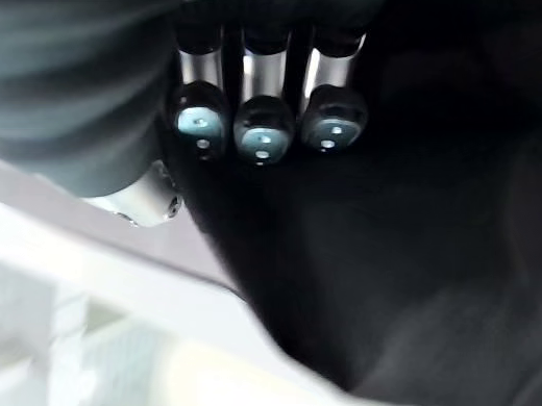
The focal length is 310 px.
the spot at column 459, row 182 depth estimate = 10.3 cm
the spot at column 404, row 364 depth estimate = 12.6 cm
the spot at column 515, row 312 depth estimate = 12.4 cm
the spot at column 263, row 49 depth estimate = 7.6 cm
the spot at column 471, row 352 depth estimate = 12.6 cm
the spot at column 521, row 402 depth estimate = 12.5 cm
